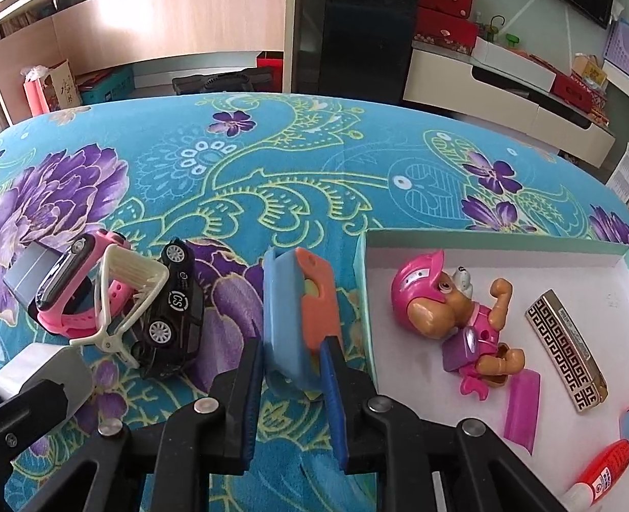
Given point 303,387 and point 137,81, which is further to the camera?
point 137,81

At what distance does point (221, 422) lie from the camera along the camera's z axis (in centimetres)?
7.2

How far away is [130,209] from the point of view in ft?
0.628

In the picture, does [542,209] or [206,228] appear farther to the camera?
[542,209]

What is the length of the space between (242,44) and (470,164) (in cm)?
122.6

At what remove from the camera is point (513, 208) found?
0.758ft

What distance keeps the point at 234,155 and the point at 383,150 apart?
12.3cm

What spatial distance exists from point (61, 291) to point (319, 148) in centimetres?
20.8

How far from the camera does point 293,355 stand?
0.375 ft

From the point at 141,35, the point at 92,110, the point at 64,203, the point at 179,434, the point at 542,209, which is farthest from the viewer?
the point at 141,35

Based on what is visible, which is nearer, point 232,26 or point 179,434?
point 179,434

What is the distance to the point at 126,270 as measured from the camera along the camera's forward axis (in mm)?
113

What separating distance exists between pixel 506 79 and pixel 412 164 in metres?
1.229

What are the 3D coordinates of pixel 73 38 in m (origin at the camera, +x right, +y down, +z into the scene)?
(-1.115, -1.071, 0.881)

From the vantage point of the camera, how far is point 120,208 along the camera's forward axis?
192 millimetres

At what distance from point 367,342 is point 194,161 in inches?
7.43

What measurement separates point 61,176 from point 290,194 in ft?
0.715

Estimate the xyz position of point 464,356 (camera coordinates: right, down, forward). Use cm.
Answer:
(6.8, 4.4, 12.4)

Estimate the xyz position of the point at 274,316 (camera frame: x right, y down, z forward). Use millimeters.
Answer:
(-16, 25, 125)

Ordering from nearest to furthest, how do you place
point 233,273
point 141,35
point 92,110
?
point 233,273 → point 92,110 → point 141,35

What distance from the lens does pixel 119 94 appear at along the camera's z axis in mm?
1194

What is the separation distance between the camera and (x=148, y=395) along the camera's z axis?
0.123 metres

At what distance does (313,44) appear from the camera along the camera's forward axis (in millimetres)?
1137
